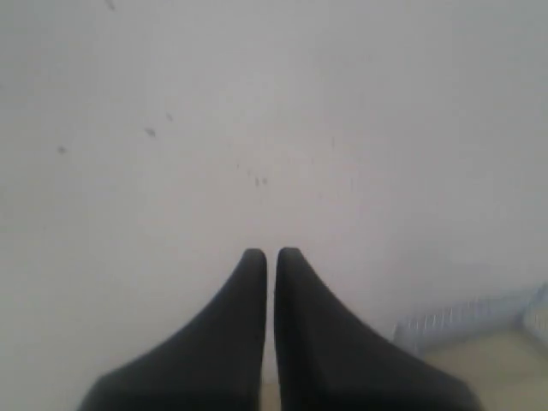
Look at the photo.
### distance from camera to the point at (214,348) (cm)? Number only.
6.6

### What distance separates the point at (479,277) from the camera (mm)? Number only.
586

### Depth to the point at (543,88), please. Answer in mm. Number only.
503

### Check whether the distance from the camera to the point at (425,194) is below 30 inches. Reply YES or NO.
YES

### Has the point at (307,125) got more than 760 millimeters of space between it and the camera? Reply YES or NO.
NO

